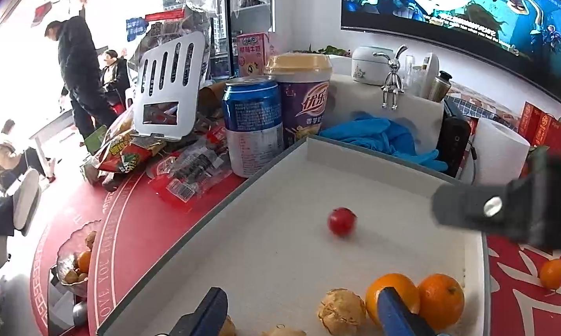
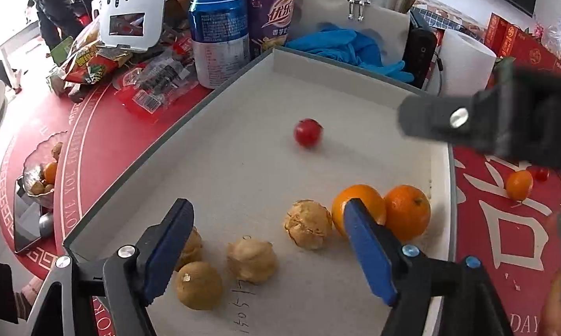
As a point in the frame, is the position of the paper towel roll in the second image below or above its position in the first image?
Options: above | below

above

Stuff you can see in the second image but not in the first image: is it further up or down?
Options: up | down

down

